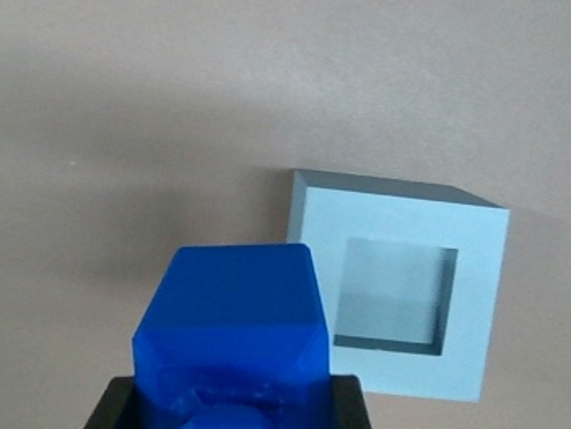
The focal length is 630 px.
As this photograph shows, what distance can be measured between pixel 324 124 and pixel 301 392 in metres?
0.219

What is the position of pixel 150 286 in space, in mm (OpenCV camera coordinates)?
(-75, 40, 352)

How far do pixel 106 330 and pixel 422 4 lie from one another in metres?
0.252

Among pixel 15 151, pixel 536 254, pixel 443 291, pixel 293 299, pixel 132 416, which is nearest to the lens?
pixel 132 416

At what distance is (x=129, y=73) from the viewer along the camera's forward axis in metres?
0.332

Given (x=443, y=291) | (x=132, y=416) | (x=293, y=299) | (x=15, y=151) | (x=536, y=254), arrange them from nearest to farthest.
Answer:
(x=132, y=416) → (x=293, y=299) → (x=443, y=291) → (x=15, y=151) → (x=536, y=254)

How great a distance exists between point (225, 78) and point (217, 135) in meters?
0.031

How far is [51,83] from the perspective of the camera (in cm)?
33.1

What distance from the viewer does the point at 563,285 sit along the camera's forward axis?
366 millimetres

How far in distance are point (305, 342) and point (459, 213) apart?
0.151m

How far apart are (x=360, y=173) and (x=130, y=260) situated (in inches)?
5.37

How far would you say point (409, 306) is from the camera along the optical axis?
291 millimetres

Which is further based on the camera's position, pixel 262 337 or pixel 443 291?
pixel 443 291

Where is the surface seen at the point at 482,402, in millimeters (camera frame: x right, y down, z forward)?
(115, 110, 375)

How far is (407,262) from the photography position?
286 millimetres

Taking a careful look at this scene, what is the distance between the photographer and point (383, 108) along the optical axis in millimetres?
343

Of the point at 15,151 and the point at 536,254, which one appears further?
the point at 536,254

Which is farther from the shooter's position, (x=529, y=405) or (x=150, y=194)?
(x=529, y=405)

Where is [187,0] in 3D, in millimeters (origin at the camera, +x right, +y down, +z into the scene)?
(-52, -114, 328)

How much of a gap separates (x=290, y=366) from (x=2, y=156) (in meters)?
0.255

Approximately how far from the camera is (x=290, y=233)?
1.096 feet

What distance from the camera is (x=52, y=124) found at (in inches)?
13.17

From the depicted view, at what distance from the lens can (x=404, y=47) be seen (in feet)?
1.111
